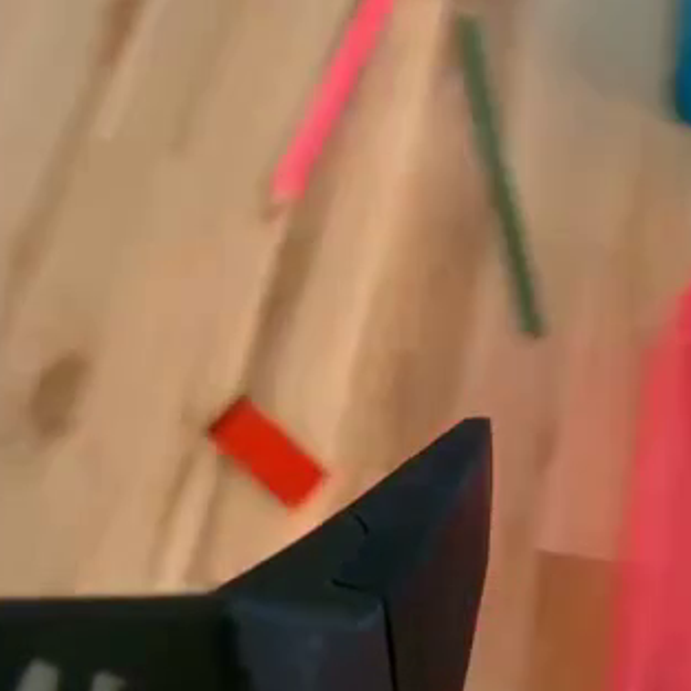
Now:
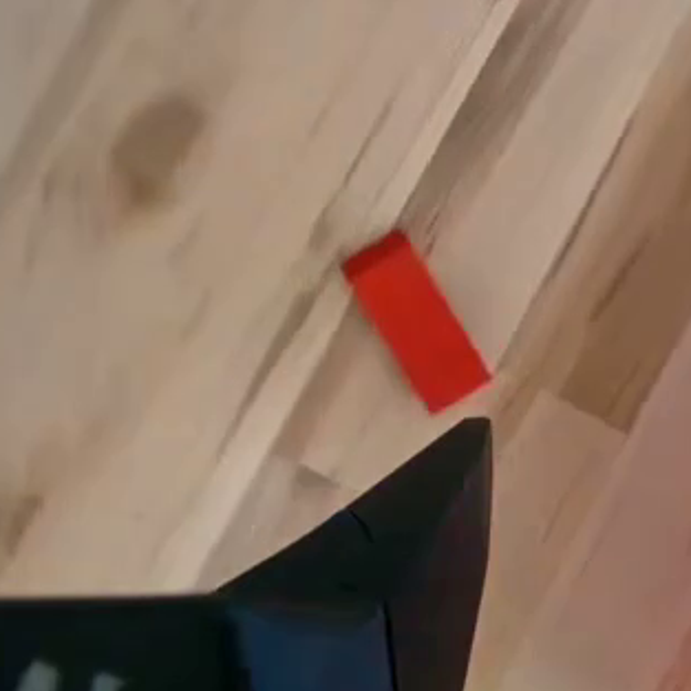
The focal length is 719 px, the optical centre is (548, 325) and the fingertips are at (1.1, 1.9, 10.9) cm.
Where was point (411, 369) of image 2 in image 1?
[272, 484]
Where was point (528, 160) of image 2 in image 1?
[316, 324]
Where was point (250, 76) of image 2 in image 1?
[112, 329]
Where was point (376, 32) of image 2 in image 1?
[192, 274]
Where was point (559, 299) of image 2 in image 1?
[361, 409]
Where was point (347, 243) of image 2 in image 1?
[210, 413]
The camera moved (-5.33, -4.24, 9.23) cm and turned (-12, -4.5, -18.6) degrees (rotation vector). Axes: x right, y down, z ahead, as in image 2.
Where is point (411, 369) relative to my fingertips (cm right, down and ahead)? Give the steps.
Match in image 1: (272, 484)
Lens distortion: small
Without the rotation = (272, 484) rotated by (12, 4.5, 18.6) degrees = (326, 248)
Disparity in y = 248 - 369 = -121 px
Pixels from centre = 248 - 325 = -77 px
Depth = (focal length * move down - pixels from centre * move ahead) / disparity = (719 * (-4.24) - (-77) * 9.23) / (-121) = (-3048.56 - (-710.71)) / (-121) = -2337.85 / (-121) = 19.3 cm
Right of the camera = (x - centre x) * depth / focal length = (411 - 548) * 19.3 / 719 = -3.7 cm
Down from the camera = (y - centre y) * depth / focal length = (369 - 325) * 19.3 / 719 = 1.2 cm
From the fingertips = (right, down, depth) - fingertips = (-3.7, 1.2, 19.3) - (1.1, 1.9, 10.9) = (-4.8, -0.7, 8.4) cm
Would closing now pinch that exact spot? no
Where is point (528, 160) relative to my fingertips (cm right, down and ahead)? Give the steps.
Match in image 1: (316, 324)
Lens distortion: small
Without the rotation = (316, 324) rotated by (12, 4.5, 18.6) degrees = (407, 109)
Disparity in x = 407 - 528 = -121 px
Pixels from centre = 407 - 548 = -141 px
Depth = (focal length * move right - pixels from centre * move ahead) / disparity = (719 * (-5.33) - (-141) * 9.23) / (-121) = (-3832.27 - (-1301.43)) / (-121) = -2530.84 / (-121) = 20.9 cm
Right of the camera = (x - centre x) * depth / focal length = (528 - 548) * 20.9 / 719 = -0.6 cm
Down from the camera = (y - centre y) * depth / focal length = (160 - 325) * 20.9 / 719 = -4.8 cm
From the fingertips = (right, down, depth) - fingertips = (-0.6, -4.8, 20.9) - (1.1, 1.9, 10.9) = (-1.7, -6.7, 10.0) cm
Would closing now pinch that exact spot? no
